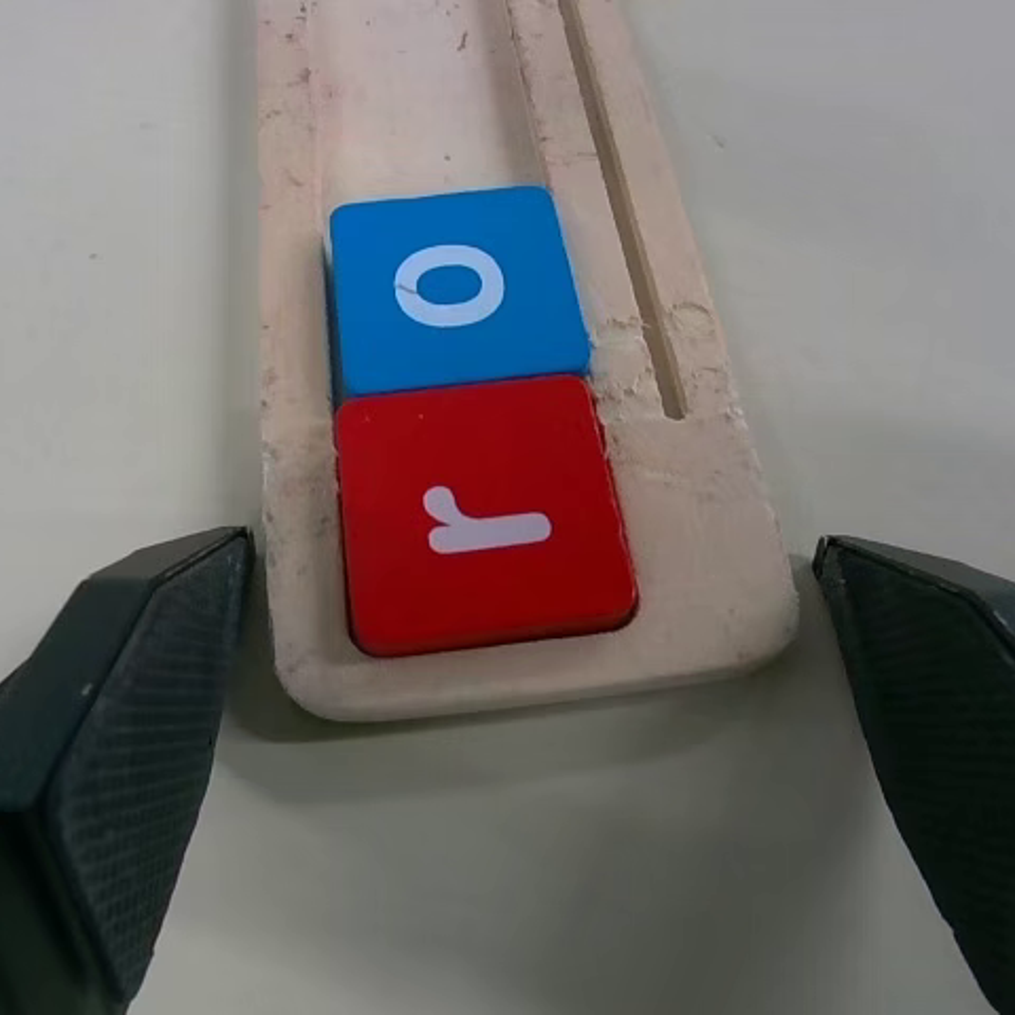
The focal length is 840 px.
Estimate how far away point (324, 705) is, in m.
0.087
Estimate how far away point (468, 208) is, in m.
0.107
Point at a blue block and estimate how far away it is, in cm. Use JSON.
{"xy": [451, 284], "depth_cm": 10.2}
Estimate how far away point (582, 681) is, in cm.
8.7
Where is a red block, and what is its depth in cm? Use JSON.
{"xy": [481, 506], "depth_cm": 9.0}
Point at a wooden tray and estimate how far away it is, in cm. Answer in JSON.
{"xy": [385, 96], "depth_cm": 13.2}
